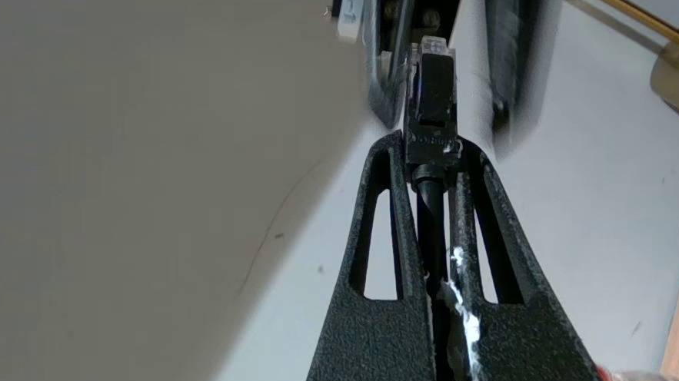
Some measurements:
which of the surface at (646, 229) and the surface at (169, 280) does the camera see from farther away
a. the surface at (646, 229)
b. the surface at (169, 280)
a. the surface at (646, 229)

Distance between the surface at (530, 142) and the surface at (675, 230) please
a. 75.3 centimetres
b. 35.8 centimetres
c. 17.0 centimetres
c. 17.0 centimetres

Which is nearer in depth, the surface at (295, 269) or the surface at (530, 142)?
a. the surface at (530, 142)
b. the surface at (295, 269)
b. the surface at (295, 269)

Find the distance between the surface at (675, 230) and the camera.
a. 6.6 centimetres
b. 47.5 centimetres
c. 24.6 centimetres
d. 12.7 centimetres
b. 47.5 centimetres

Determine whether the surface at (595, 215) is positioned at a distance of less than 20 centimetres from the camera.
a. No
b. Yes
a. No

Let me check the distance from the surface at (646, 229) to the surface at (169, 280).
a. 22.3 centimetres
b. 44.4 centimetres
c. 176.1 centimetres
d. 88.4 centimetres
b. 44.4 centimetres

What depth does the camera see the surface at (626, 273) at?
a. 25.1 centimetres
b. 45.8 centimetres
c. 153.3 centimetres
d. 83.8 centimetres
b. 45.8 centimetres

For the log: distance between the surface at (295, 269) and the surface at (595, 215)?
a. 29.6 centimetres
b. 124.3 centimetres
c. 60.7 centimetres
a. 29.6 centimetres

